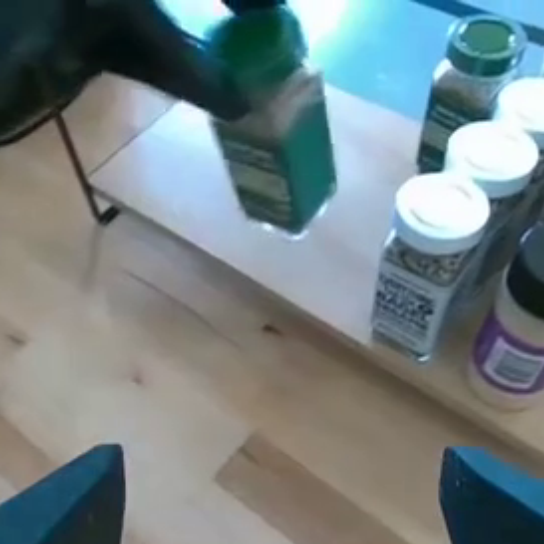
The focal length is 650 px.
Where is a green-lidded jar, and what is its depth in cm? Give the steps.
Pixel: (277, 142)
Endpoints: (215, 131), (325, 115)
Size in pixels = sqrt((325 - 215)**2 + (131 - 115)**2) = 111 px
True size ~ 5.4 cm
Distance = focal length * true size / size in pixels = 650 * 5.4 / 111 = 31.6 cm
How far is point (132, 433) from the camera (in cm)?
44.0
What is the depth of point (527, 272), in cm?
29.3
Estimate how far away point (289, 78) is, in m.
0.28
